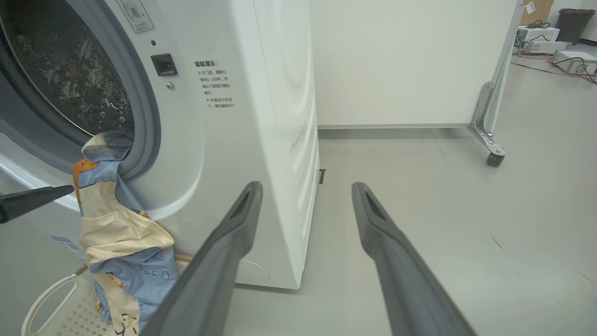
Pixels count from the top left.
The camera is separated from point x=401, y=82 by 0.857 metres.
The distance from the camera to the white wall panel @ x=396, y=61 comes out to 0.813 metres.
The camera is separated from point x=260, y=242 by 0.390 metres.
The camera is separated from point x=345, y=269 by 0.549 metres.
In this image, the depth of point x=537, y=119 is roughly 1.059 metres.
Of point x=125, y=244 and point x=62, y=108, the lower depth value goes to point x=125, y=244.
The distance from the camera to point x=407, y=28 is 0.747 metres.
